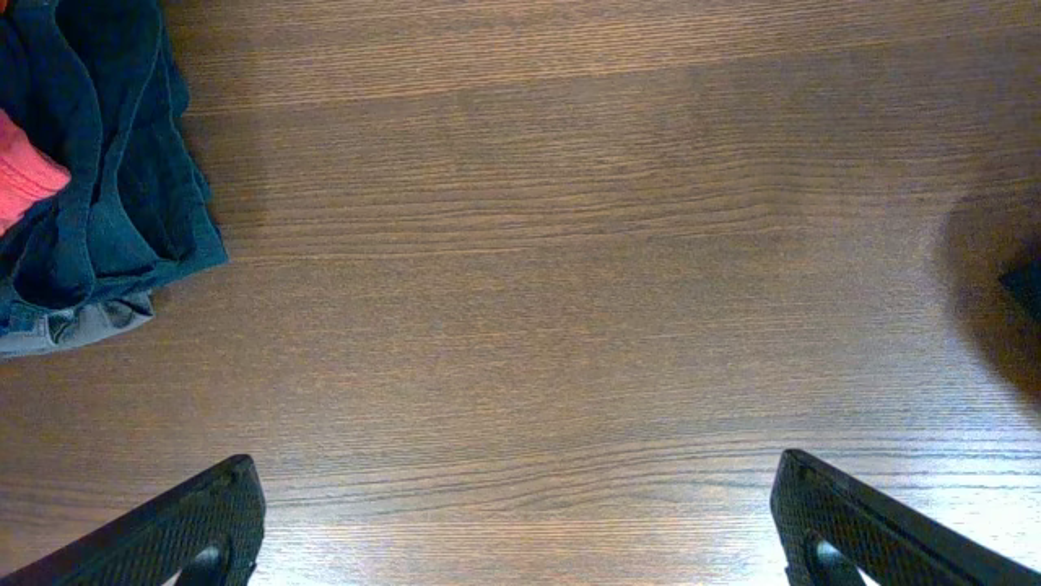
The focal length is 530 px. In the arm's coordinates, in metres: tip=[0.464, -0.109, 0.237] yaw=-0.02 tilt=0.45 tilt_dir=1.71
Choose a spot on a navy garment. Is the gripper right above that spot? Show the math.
Navy garment: pixel (121, 235)
Where the gripper would land: (547, 341)
Offset right in the image ≈ -0.238 m
Offset up in the image ≈ 0.061 m
Image right, in the arm's axes = (cos(yaw), sin(yaw)) = (cos(-0.02), sin(-0.02)) = (1.000, -0.020)
Image up, in the arm's axes = (-sin(yaw), cos(yaw)) = (0.020, 1.000)
Move = offset right × image right + offset up × image up = -0.238 × (1.000, -0.020) + 0.061 × (0.020, 1.000) = (-0.237, 0.066) m
New position = tip + move = (0.464, -0.109) + (-0.237, 0.066) = (0.227, -0.043) m
Distance to move = √((-0.237)² + 0.066²) = 0.246 m
Lined up (within 0.02 m)? 0.246 ≥ 0.02, so no
